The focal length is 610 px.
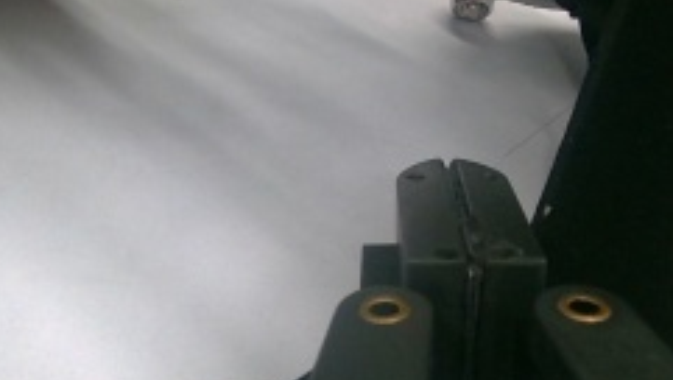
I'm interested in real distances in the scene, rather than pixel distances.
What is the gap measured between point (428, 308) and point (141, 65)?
0.126 meters

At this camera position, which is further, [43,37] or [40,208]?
[43,37]

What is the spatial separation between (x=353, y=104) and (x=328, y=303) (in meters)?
0.056

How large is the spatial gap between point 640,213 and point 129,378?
93mm

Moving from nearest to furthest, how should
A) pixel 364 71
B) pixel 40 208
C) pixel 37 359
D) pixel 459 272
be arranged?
pixel 459 272, pixel 37 359, pixel 40 208, pixel 364 71

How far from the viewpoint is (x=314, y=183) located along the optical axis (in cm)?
14.3

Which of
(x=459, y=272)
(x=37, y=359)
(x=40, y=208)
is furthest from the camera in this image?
(x=40, y=208)

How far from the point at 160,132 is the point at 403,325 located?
4.13 inches

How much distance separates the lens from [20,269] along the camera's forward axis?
0.429 feet

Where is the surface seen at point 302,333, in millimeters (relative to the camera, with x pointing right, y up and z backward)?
(-6, -28, -122)

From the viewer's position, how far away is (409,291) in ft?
0.227

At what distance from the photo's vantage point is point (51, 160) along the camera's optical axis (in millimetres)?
147

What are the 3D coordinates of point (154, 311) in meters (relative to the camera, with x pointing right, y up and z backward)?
(-0.035, -0.024, -0.125)

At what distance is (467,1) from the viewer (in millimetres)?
175

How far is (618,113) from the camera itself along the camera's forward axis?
8.2 cm

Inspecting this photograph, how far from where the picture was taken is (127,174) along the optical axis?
0.145 m

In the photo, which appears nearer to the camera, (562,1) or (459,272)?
(459,272)

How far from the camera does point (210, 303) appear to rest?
12.6cm

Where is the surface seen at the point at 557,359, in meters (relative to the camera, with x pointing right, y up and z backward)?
(0.022, -0.017, -0.059)

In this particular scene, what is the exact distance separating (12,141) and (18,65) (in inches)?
1.05

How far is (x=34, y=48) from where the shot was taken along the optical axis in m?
0.170

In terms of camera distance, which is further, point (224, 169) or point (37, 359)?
point (224, 169)

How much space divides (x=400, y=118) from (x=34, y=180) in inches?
3.41
